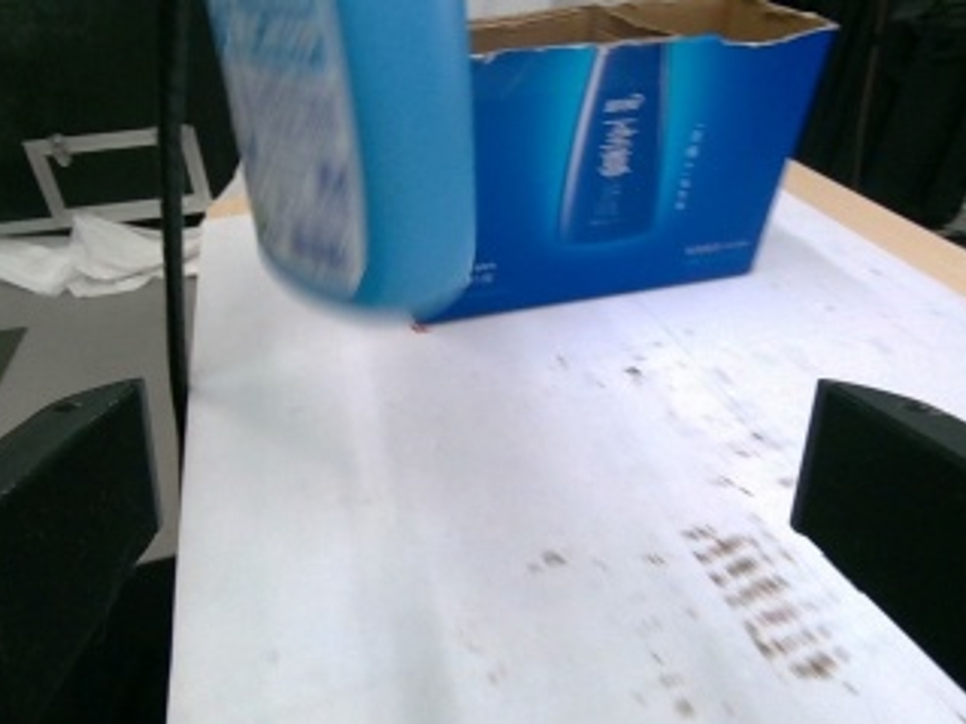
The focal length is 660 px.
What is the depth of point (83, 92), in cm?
178.9
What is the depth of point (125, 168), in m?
1.91
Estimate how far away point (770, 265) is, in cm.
47.5
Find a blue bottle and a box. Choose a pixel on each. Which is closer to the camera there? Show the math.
Blue bottle: pixel (346, 68), depth ≈ 14.4 cm
Box: pixel (643, 98), depth ≈ 36.8 cm
Depths: 14.4 < 36.8
Answer: blue bottle
